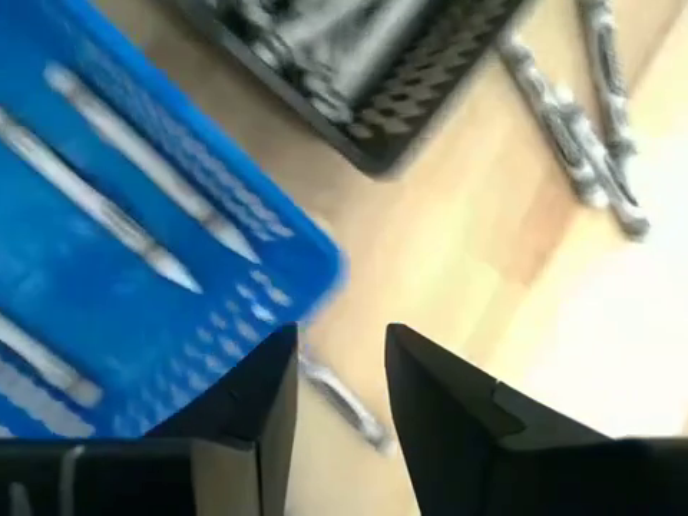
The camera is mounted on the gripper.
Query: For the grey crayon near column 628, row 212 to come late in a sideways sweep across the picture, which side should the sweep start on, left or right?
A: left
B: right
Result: A
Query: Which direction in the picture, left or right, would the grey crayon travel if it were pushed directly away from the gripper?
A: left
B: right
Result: B
